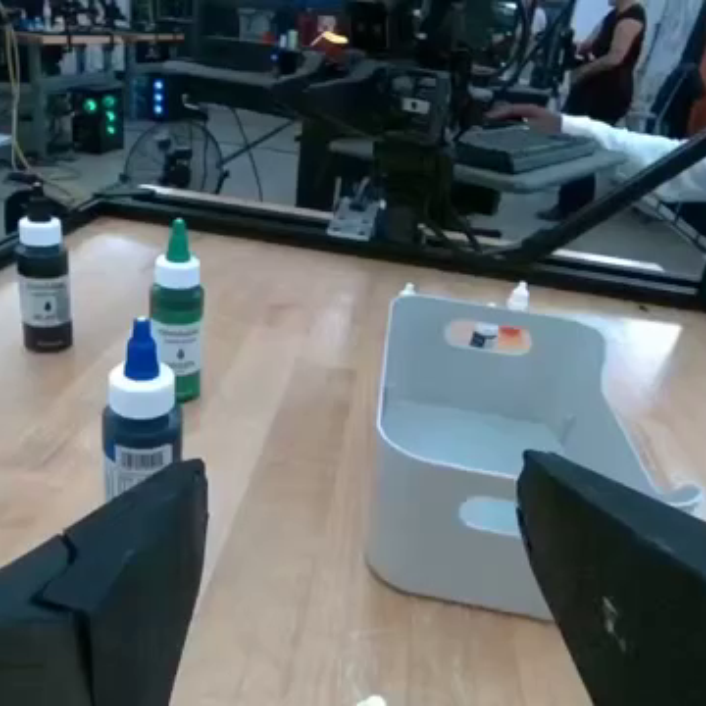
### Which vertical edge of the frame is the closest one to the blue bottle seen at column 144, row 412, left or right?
left

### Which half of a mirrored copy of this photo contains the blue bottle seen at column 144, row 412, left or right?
right

